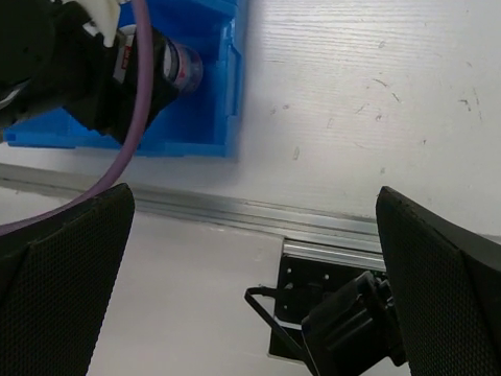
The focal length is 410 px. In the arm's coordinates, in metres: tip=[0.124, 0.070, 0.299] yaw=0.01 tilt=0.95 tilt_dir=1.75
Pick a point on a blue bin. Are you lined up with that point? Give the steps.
Blue bin: pixel (201, 14)
Spot straight below the gripper: (328, 176)
Offset right in the image ~ -0.115 m
Offset up in the image ~ 0.159 m
Image right, in the arm's axes = (cos(yaw), sin(yaw)) = (cos(0.01), sin(0.01)) = (1.000, 0.010)
Image up, in the arm's axes = (-sin(yaw), cos(yaw)) = (-0.010, 1.000)
Move = offset right * image right + offset up * image up = -0.115 * (1.000, 0.010) + 0.159 * (-0.010, 1.000) = (-0.117, 0.158) m
Goal = tip + move = (0.124, 0.070) + (-0.117, 0.158) = (0.007, 0.228) m
Length of the move = sqrt((-0.117)**2 + 0.158**2) = 0.197 m
Lined up (within 0.02 m)? 0.197 >= 0.02, so no
